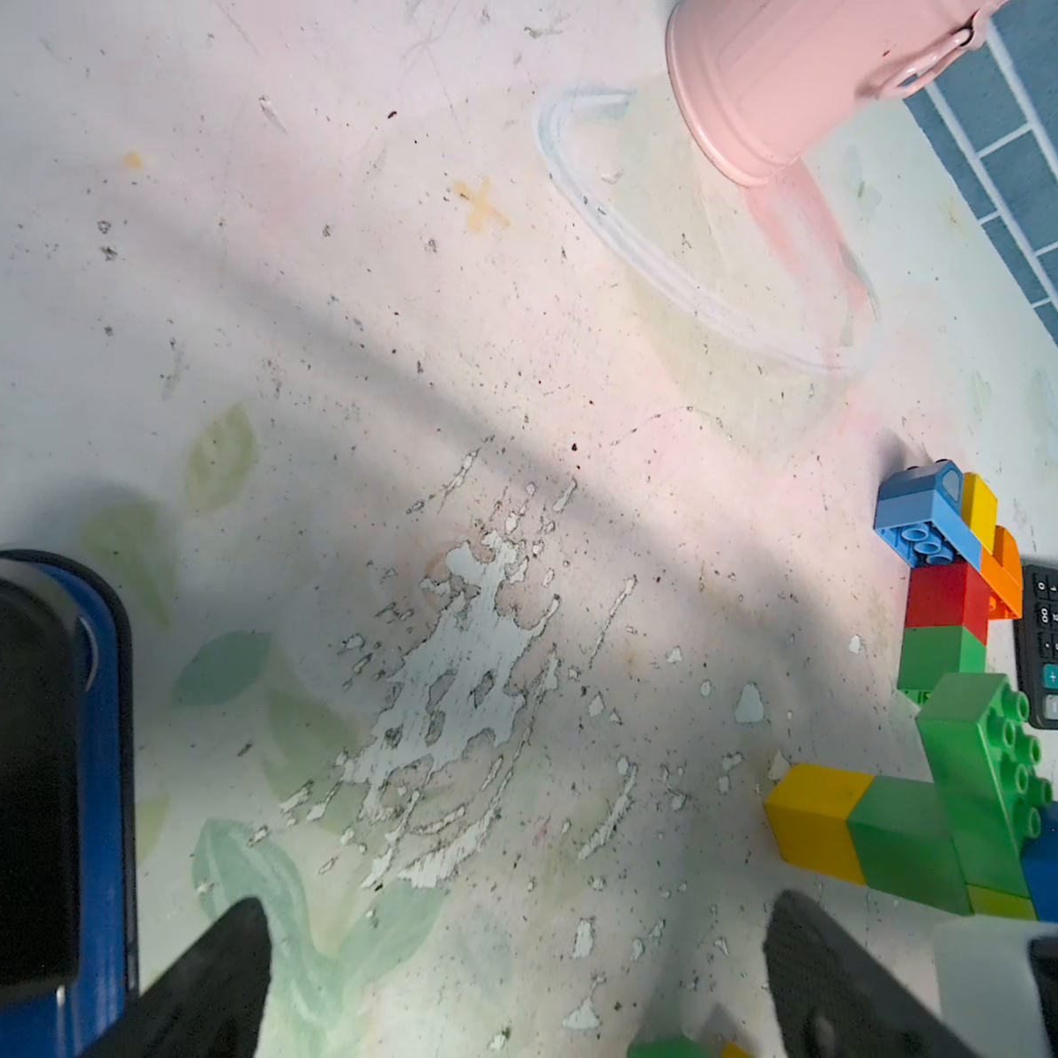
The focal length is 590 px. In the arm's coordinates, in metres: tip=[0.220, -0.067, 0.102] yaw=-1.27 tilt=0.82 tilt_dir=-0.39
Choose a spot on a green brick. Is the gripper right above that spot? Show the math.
Green brick: at (900, 824)
Going straight down, the gripper lands at: (337, 792)
Error right in the picture ≈ 0.201 m
Error up in the picture ≈ -0.026 m
Picture right, in the arm's axes = (cos(yaw), sin(yaw)) = (cos(-1.27), sin(-1.27)) = (0.296, -0.955)
Picture up, in the arm's axes = (-sin(yaw), cos(yaw)) = (0.955, 0.296)
Move = error right × picture right + error up × picture up = 0.201 × (0.296, -0.955) + (-0.026) × (0.955, 0.296) = (0.035, -0.200) m
New position = tip + move = (0.220, -0.067) + (0.035, -0.200) = (0.255, -0.267) m
Length of the move = √(0.035² + (-0.200)²) = 0.203 m
Lined up (within 0.02 m)? 0.203 ≥ 0.02, so no
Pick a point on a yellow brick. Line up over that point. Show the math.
Yellow brick: at (812, 802)
Going straight down, the gripper lands at: (337, 792)
Error right in the picture ≈ 0.202 m
Error up in the picture ≈ -0.025 m
Picture right, in the arm's axes = (cos(yaw), sin(yaw)) = (cos(-1.27), sin(-1.27)) = (0.296, -0.955)
Picture up, in the arm's axes = (-sin(yaw), cos(yaw)) = (0.955, 0.296)
Move = error right × picture right + error up × picture up = 0.202 × (0.296, -0.955) + (-0.025) × (0.955, 0.296) = (0.036, -0.200) m
New position = tip + move = (0.220, -0.067) + (0.036, -0.200) = (0.256, -0.267) m
Length of the move = √(0.036² + (-0.200)²) = 0.203 m
Lined up before moving (within 0.02 m)? 0.203 ≥ 0.02, so no
